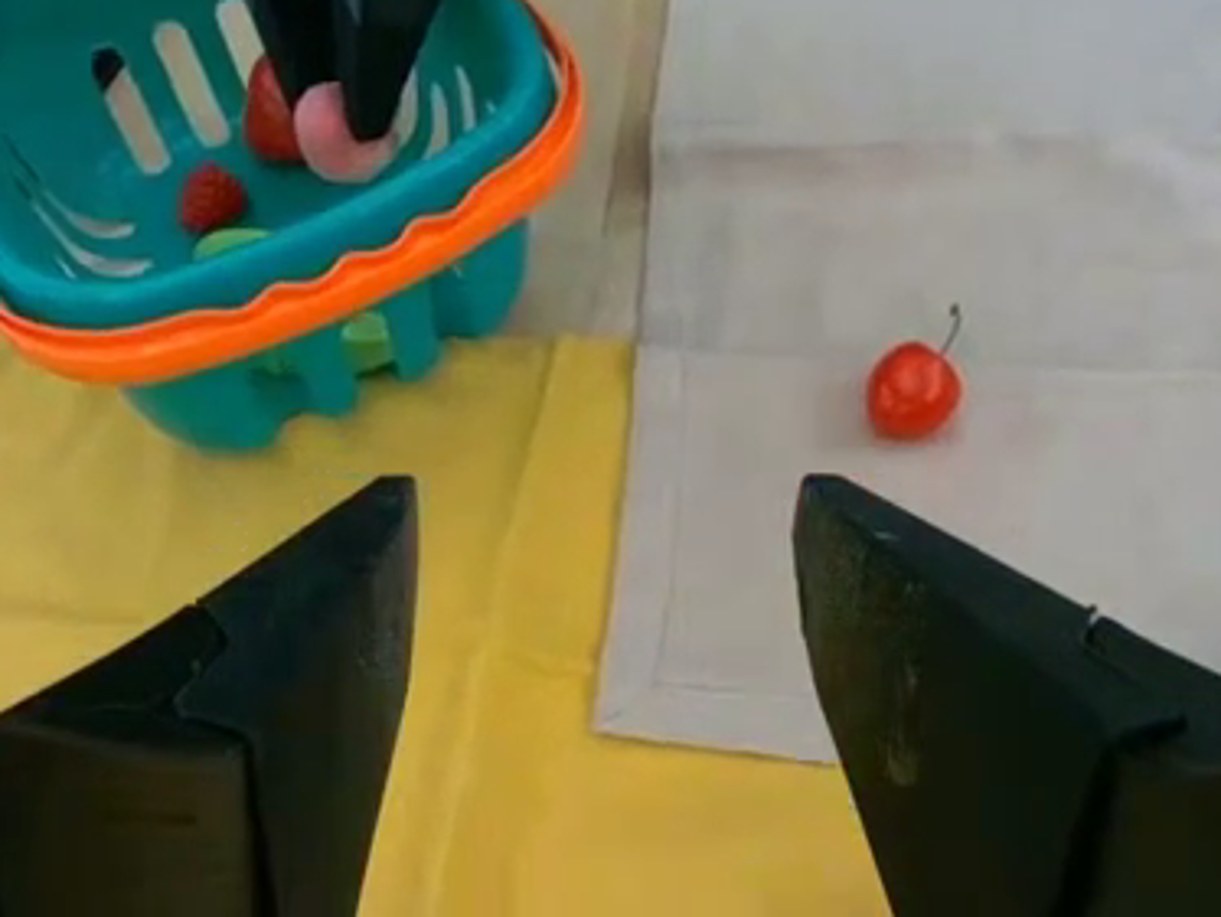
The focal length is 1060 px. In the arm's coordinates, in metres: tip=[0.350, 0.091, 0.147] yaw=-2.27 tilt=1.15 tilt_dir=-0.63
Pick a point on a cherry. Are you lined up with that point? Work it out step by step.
Cherry: pixel (915, 386)
Going straight down, the gripper lands: below the picture
Gap right in the picture ~ 0.076 m
Gap up in the picture ~ 0.127 m
Picture right, in the arm's axes = (cos(yaw), sin(yaw)) = (cos(-2.27), sin(-2.27)) = (-0.644, -0.765)
Picture up, in the arm's axes = (-sin(yaw), cos(yaw)) = (0.765, -0.644)
Move = gap right * picture right + gap up * picture up = 0.076 * (-0.644, -0.765) + 0.127 * (0.765, -0.644) = (0.048, -0.140) m
New position = tip + move = (0.350, 0.091) + (0.048, -0.140) = (0.398, -0.049) m
Length of the move = sqrt(0.048**2 + (-0.140)**2) = 0.148 m
Lined up (within 0.02 m)? 0.148 >= 0.02, so no
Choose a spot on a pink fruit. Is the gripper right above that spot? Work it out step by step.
Pink fruit: pixel (334, 125)
Going straight down, the gripper lands: below the picture
Gap right in the picture ~ -0.078 m
Gap up in the picture ~ 0.206 m
Picture right, in the arm's axes = (cos(yaw), sin(yaw)) = (cos(-2.27), sin(-2.27)) = (-0.644, -0.765)
Picture up, in the arm's axes = (-sin(yaw), cos(yaw)) = (0.765, -0.644)
Move = gap right * picture right + gap up * picture up = -0.078 * (-0.644, -0.765) + 0.206 * (0.765, -0.644) = (0.208, -0.073) m
New position = tip + move = (0.350, 0.091) + (0.208, -0.073) = (0.558, 0.018) m
Length of the move = sqrt(0.208**2 + (-0.073)**2) = 0.220 m
Lined up (within 0.02 m)? 0.220 >= 0.02, so no
